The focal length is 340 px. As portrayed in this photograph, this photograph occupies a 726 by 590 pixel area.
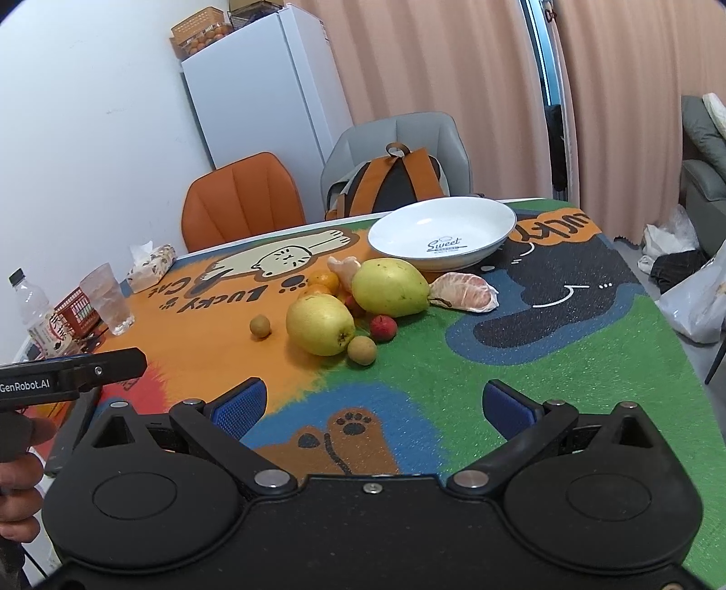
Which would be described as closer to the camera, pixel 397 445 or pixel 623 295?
pixel 397 445

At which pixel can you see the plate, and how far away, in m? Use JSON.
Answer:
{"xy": [494, 213], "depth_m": 0.465}

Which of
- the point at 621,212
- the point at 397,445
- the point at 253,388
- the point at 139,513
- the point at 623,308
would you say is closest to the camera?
the point at 139,513

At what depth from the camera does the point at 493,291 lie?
1.097 ft

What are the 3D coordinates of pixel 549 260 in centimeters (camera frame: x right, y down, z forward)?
(22.3, -4.9, 38.5)

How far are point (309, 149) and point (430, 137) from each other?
0.53 meters

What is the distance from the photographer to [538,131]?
135.6 centimetres

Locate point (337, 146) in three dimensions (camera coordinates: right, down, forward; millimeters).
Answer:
(-114, -490, 1007)

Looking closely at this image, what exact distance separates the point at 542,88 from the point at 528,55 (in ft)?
0.79

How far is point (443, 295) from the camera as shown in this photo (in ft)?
1.18

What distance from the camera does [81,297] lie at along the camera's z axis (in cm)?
58.4

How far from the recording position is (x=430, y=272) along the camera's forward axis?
1.357ft

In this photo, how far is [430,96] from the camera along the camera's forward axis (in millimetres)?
1394

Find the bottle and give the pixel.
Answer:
(33, 309)

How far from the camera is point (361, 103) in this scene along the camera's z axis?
58.29 inches

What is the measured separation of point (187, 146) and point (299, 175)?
51.0 cm

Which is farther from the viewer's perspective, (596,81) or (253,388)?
(596,81)

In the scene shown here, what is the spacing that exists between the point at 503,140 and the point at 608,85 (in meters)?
0.67

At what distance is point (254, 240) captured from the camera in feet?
2.42
